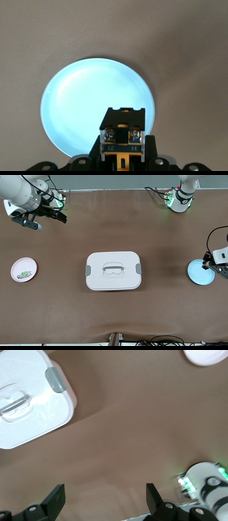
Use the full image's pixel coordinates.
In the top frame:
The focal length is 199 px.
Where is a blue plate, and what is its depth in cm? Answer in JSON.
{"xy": [80, 101], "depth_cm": 33.2}
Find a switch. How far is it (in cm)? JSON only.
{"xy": [123, 129], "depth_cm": 11.6}
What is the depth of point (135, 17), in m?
0.317
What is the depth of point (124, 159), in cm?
11.7
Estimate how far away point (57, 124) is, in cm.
33.3
